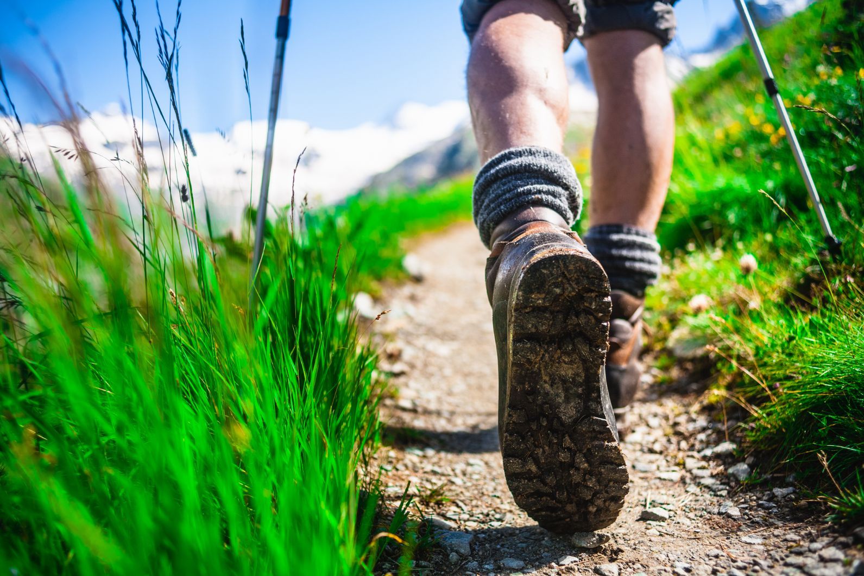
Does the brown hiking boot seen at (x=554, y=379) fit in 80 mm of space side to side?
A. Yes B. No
B
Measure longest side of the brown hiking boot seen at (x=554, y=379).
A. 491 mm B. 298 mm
B
